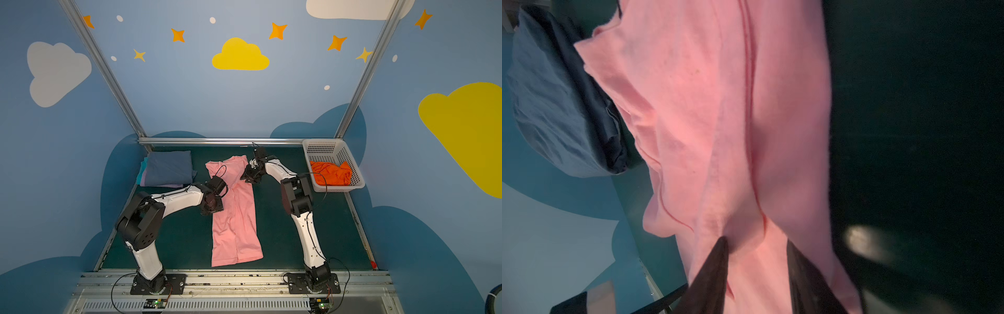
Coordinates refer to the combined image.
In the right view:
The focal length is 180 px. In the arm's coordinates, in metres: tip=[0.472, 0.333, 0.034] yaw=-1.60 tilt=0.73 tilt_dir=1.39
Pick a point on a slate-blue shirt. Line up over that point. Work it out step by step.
Slate-blue shirt: pixel (556, 95)
Where the gripper would land: (757, 243)
Error right in the image ≈ -0.329 m
Error up in the image ≈ 0.057 m
Image right, in the arm's axes = (cos(yaw), sin(yaw)) = (cos(-1.60), sin(-1.60)) = (-0.029, -1.000)
Image up, in the arm's axes = (-sin(yaw), cos(yaw)) = (1.000, -0.029)
Move = error right × image right + error up × image up = -0.329 × (-0.029, -1.000) + 0.057 × (1.000, -0.029) = (0.067, 0.327) m
New position = tip + move = (0.472, 0.333) + (0.067, 0.327) = (0.539, 0.660) m
Length of the move = √(0.067² + 0.327²) = 0.334 m
Lined up before moving (within 0.02 m)? 0.334 ≥ 0.02, so no
